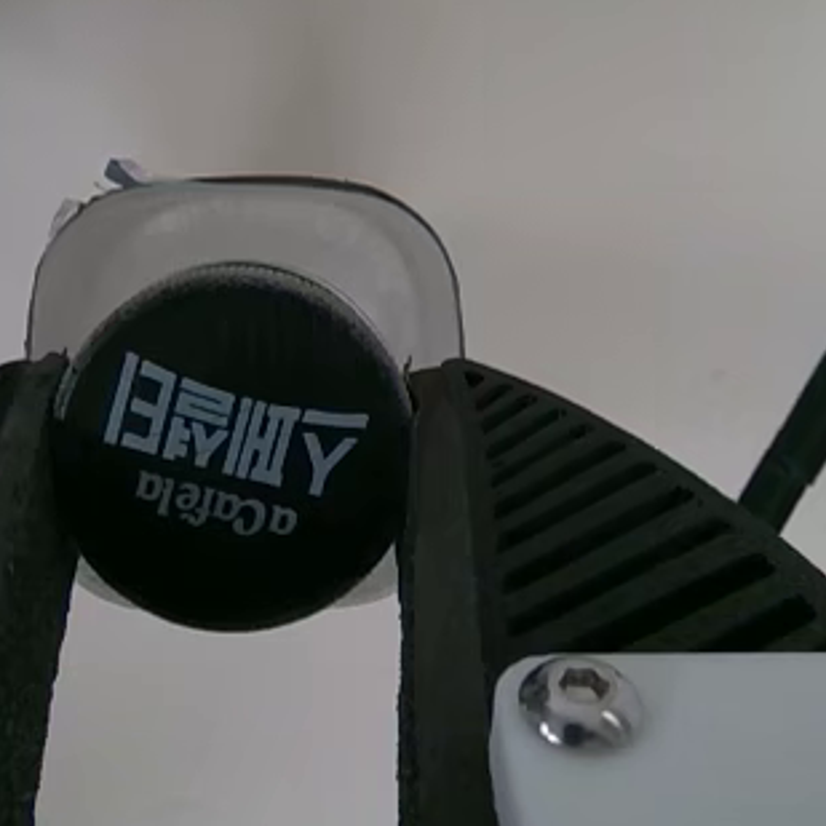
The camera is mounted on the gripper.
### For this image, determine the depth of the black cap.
Approximately 0.11 meters

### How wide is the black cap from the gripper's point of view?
Approximately 0.04 meters

